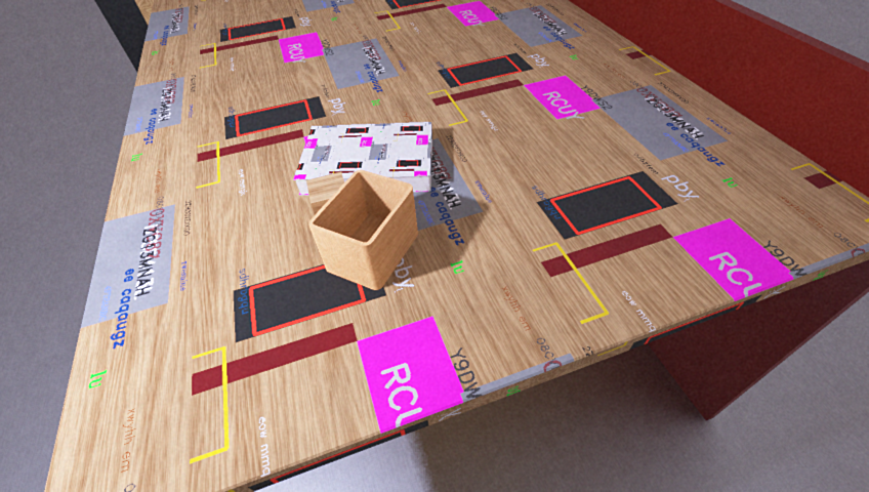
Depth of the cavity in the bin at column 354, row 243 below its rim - 2.8 in
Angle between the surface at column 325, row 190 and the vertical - 90°
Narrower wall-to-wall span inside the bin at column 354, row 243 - 2.7 in
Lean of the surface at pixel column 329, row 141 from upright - 90°
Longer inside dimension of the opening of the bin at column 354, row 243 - 3.7 in
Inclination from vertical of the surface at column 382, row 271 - 0°
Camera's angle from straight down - 41°
